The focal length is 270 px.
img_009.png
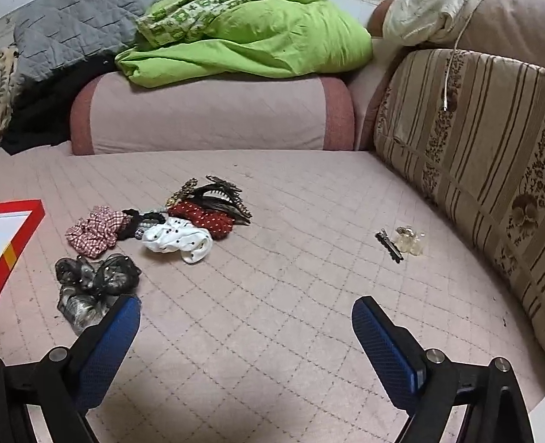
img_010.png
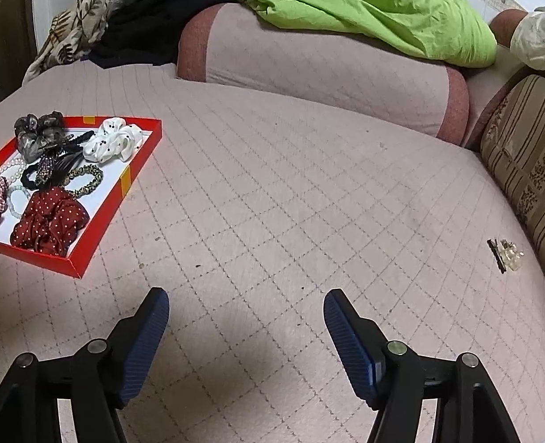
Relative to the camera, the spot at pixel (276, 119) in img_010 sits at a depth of 46.7 cm.
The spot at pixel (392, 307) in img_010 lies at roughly 24.2 cm from the camera.
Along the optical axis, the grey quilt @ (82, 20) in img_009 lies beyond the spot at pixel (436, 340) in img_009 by 26.9 cm.
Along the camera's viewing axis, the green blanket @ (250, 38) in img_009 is 57.8 cm out.
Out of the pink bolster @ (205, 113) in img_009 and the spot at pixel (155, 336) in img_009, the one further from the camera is the pink bolster @ (205, 113) in img_009.
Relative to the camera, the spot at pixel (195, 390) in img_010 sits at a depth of 16.3 cm.
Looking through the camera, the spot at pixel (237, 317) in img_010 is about 21.1 cm away.
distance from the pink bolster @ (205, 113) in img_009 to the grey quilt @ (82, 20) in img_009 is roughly 54.4 cm
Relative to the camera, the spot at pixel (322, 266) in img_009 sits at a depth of 32.7 cm.
